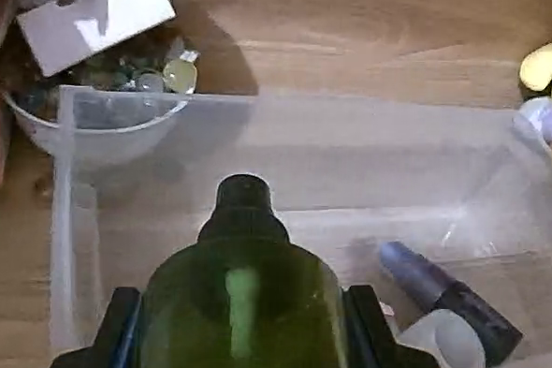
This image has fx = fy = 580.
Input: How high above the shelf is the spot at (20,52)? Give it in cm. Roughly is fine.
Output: 7
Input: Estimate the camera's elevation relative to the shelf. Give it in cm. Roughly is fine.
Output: 23
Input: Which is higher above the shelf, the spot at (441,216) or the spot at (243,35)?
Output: spot at (243,35)
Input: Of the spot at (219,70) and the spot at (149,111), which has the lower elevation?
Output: spot at (219,70)
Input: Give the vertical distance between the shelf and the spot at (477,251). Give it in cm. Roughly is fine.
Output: 0
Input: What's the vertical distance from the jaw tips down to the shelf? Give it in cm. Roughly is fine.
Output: 12
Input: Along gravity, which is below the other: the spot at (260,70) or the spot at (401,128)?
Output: spot at (260,70)
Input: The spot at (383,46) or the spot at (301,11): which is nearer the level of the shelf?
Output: spot at (383,46)
